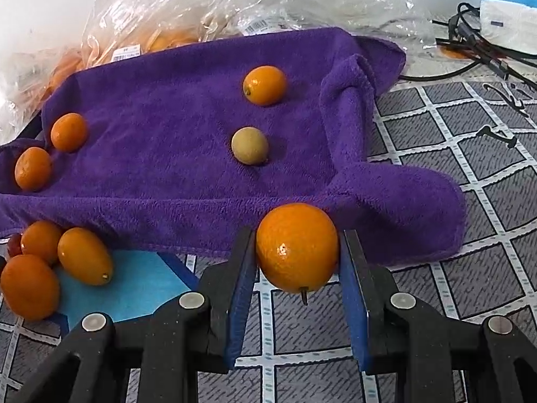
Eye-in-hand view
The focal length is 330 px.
For the yellow-brown fruit, is its width over 0.01 meters? (Y/N)
Y.
Could you estimate how far the purple towel is from the camera? Use metres. No need to be exact.
0.25 meters.
What's the camera depth reading for the yellow-brown fruit? Use metres. No need to be exact.
0.20 meters.
In three-dimensional space, how far apart are the blue-white tissue pack at pixel (x=516, y=18) and the yellow-brown fruit at pixel (x=250, y=145)? Use metres. No need to be exact.
0.31 meters.
